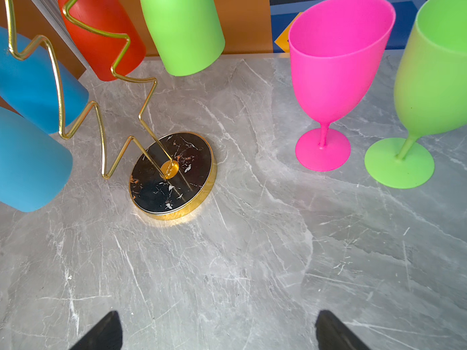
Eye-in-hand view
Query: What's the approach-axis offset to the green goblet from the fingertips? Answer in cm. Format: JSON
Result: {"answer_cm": 12}
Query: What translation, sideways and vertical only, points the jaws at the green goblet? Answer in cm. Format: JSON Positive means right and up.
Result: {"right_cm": 18, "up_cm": 7}
